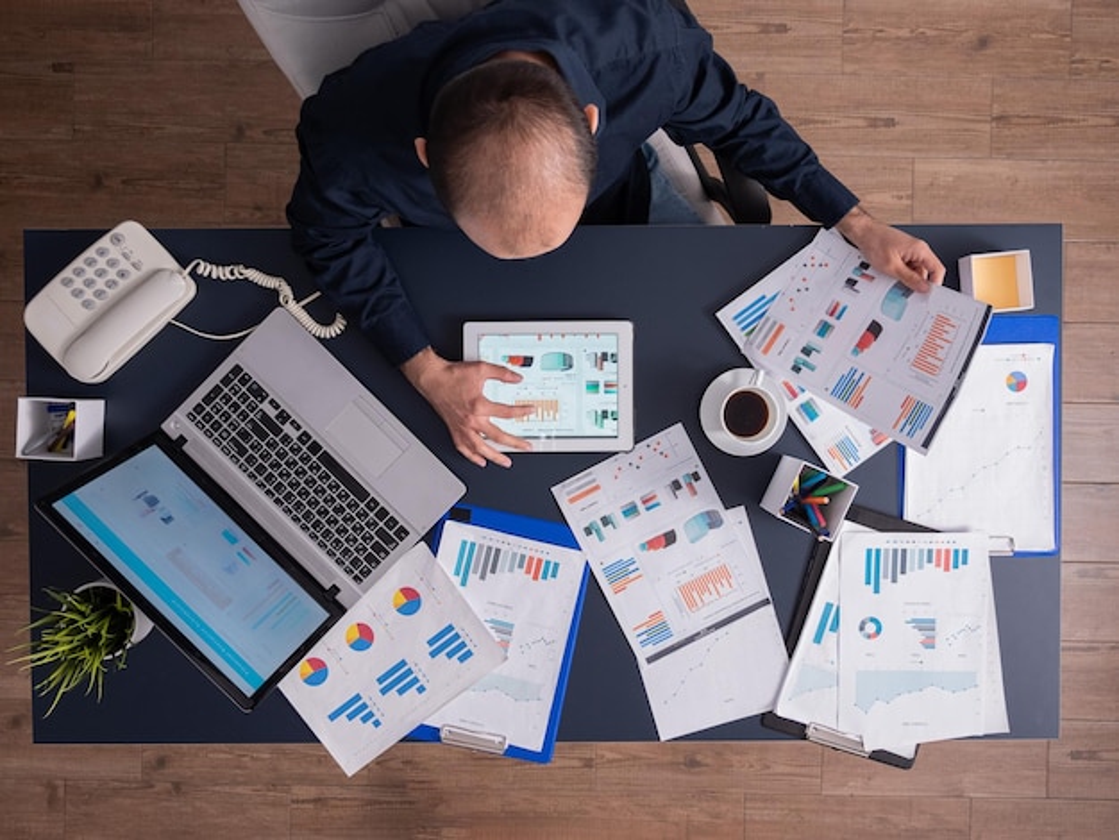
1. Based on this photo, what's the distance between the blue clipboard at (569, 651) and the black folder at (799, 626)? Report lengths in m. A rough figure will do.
They're about 0.3m apart.
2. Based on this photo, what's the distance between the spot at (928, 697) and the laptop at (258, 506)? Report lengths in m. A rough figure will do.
They're about 0.9m apart.
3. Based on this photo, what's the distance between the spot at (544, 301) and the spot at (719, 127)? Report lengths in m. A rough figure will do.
They're about 0.3m apart.
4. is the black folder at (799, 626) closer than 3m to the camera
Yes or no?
yes
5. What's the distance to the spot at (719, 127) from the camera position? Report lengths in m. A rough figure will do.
Approximately 2.0m.
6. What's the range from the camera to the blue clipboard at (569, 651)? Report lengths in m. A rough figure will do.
About 2.0m.
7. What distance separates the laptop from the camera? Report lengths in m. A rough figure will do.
2.0m from the camera.
